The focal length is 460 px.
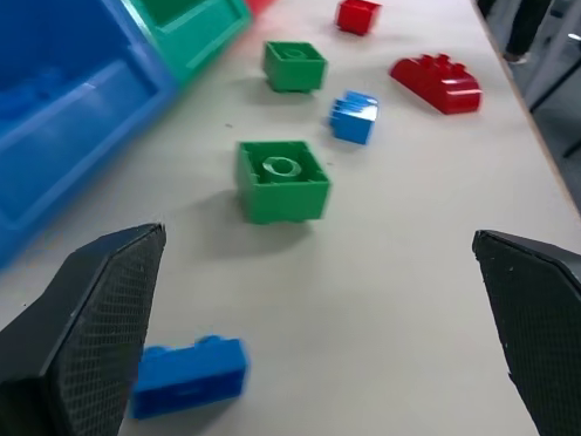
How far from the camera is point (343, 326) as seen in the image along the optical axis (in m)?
0.16

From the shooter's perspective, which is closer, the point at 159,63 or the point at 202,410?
the point at 202,410

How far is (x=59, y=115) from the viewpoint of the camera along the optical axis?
151mm

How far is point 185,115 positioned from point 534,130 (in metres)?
0.23

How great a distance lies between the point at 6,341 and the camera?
6.1cm

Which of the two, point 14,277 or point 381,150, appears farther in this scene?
point 381,150

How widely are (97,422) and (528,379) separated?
0.235 ft

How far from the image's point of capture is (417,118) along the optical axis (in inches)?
11.57

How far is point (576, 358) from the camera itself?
69mm

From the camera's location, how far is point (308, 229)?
196 millimetres

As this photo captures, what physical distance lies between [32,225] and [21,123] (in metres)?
0.03

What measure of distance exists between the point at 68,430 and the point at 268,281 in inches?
4.39

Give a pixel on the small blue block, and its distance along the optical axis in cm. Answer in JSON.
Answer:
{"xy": [188, 377], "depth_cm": 12.0}

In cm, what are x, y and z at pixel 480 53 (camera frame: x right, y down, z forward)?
(17.2, -14.9, 41.4)

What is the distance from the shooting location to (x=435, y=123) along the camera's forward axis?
29.2cm

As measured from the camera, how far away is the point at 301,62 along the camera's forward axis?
0.917 feet

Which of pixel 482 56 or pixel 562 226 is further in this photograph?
pixel 482 56

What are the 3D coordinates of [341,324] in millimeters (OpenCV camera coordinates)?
(17, 36, 159)
